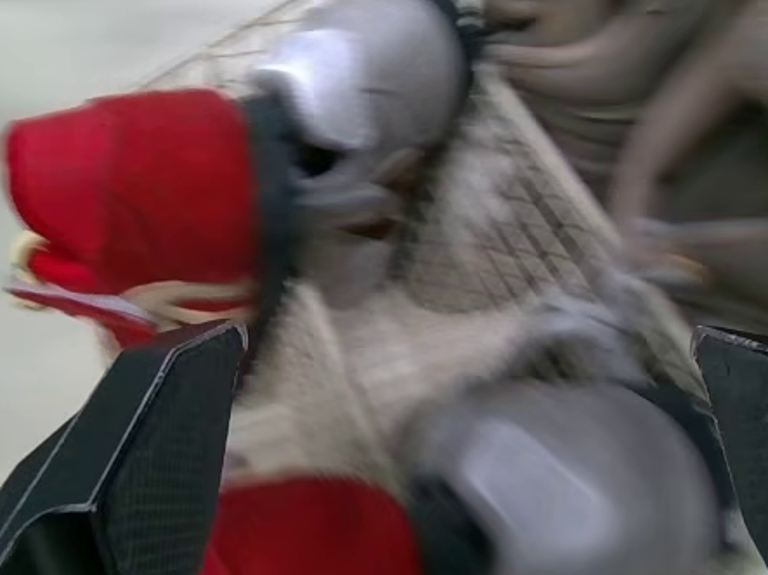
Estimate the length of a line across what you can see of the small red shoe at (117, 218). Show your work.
Physical size: about 6.0 cm
Edge pixels: (23, 221), (258, 214)
Size in the image = sqrt((258 - 23)^2 + (221 - 214)^2) = 235 px
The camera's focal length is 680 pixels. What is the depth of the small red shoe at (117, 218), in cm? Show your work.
Distance from the camera = focal length * physical size / size in the image = 680 * 6.0 / 235 = 17.4 cm
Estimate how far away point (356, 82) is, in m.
0.203
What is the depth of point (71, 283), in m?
0.185
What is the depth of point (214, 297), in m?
0.194
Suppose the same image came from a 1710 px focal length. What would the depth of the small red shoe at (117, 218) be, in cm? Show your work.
Distance from the camera = focal length * physical size / size in the image = 1710 * 6.0 / 235 = 43.7 cm
